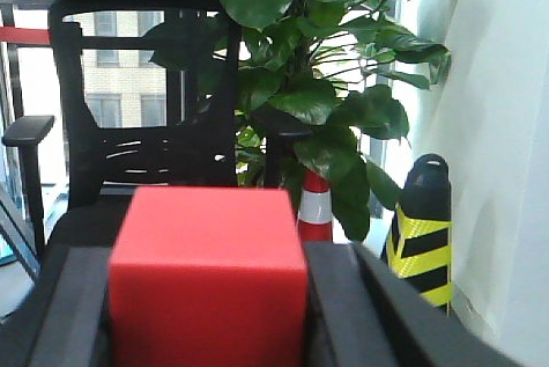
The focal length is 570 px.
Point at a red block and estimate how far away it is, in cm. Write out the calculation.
Location: (207, 266)
Endpoints: (110, 305), (304, 305)
Size in the image = 304 - 110 = 194 px
Real size ≈ 3.0 cm
Distance = focal length * real size / size in the image = 570 * 3.0 / 194 = 8.8 cm
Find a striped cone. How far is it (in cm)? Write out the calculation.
Location: (314, 208)
Endpoints: (299, 204), (331, 204)
Size in the image = 331 - 299 = 32 px
Real size ≈ 8.4 cm
Distance = focal length * real size / size in the image = 570 * 8.4 / 32 = 149.6 cm
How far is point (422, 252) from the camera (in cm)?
131.1
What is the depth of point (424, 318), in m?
0.08
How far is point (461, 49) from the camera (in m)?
1.55
